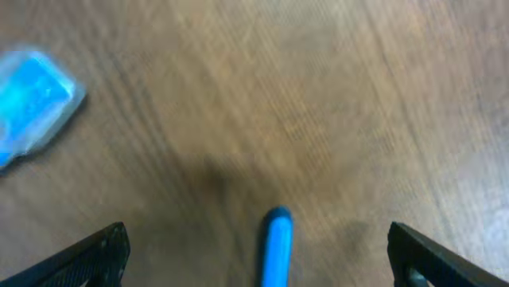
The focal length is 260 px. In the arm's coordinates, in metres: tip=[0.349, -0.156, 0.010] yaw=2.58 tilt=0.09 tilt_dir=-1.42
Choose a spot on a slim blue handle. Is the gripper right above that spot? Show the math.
Slim blue handle: at (280, 223)
Spot straight below the gripper: (254, 203)
Error right in the picture ≈ 0.011 m
Error up in the picture ≈ -0.004 m
Picture right, in the arm's axes = (cos(yaw), sin(yaw)) = (cos(2.58), sin(2.58)) = (-0.846, 0.533)
Picture up, in the arm's axes = (-sin(yaw), cos(yaw)) = (-0.533, -0.846)
Move = error right * picture right + error up * picture up = 0.011 * (-0.846, 0.533) + (-0.004) * (-0.533, -0.846) = (-0.007, 0.009) m
Goal = tip + move = (0.349, -0.156) + (-0.007, 0.009) = (0.342, -0.147) m
Length of the move = sqrt((-0.007)^2 + 0.009^2) = 0.011 m
Lined up (within 0.02 m)? 0.011 < 0.02, so yes
